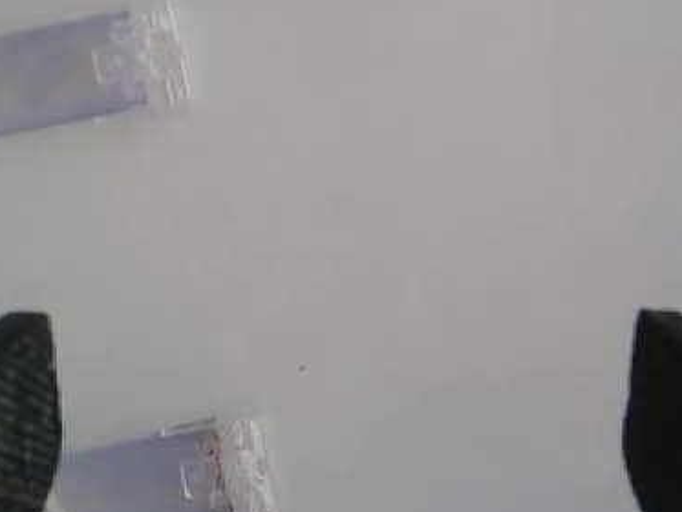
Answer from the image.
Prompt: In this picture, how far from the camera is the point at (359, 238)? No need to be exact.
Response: 12 inches

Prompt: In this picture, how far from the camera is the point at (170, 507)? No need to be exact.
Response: 13 inches

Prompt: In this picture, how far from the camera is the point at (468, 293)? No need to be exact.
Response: 12 inches

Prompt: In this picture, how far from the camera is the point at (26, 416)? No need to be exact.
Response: 4 inches

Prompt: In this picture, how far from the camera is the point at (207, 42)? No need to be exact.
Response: 12 inches

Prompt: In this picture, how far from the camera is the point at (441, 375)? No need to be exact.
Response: 13 inches

